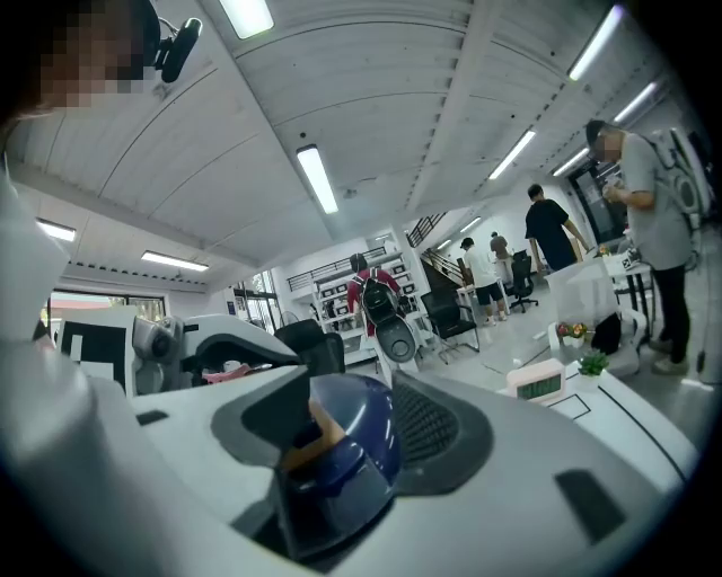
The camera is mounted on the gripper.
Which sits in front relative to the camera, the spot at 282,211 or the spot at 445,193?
Of the spot at 282,211 and the spot at 445,193, the one in front from the camera's view is the spot at 282,211.
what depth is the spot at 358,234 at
Measured from the camera, the spot at 358,234 is 3.67 metres away.
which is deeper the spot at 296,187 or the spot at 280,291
Comparing the spot at 296,187 with the spot at 280,291, the object at greater depth is the spot at 280,291.
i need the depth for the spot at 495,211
The distance between the lens and the spot at 495,211 is 3.49 metres.
